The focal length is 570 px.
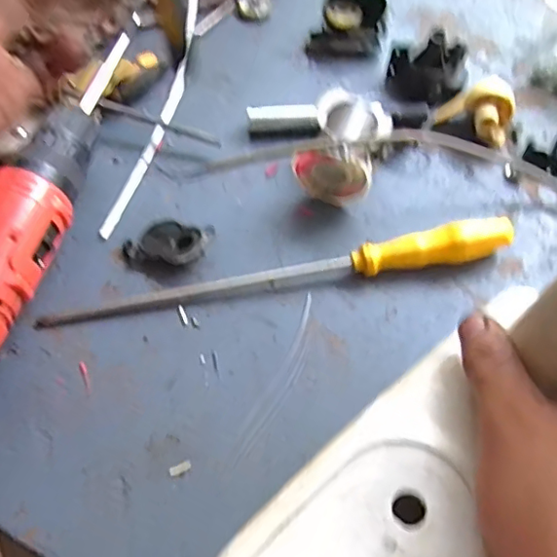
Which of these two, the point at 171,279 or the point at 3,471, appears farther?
the point at 171,279

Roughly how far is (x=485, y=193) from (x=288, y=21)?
0.755ft

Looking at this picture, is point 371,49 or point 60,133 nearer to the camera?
point 60,133

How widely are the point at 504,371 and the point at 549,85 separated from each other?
30.5 cm

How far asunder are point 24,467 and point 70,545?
0.167 feet

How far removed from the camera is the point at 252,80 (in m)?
0.472

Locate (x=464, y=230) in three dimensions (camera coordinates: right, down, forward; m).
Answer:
(0.118, -0.030, 0.361)

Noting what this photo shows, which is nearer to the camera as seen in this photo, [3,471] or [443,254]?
[3,471]

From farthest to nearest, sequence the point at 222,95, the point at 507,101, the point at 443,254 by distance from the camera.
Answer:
1. the point at 222,95
2. the point at 507,101
3. the point at 443,254

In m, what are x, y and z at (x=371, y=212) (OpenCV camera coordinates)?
(0.065, -0.046, 0.398)

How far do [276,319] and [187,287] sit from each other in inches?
2.41

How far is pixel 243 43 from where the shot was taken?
0.488m

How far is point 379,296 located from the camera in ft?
1.202

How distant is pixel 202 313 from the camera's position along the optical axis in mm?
363

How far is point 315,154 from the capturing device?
0.371 metres

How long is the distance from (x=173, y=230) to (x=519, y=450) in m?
0.247

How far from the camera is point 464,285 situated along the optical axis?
0.370 m

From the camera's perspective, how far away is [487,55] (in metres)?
0.479

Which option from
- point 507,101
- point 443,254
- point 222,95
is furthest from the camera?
point 222,95

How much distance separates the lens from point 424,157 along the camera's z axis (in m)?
0.427

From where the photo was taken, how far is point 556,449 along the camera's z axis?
22.3 centimetres

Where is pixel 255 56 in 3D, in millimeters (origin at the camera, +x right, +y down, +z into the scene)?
(-19, -186, 482)

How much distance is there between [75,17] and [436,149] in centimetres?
32.3
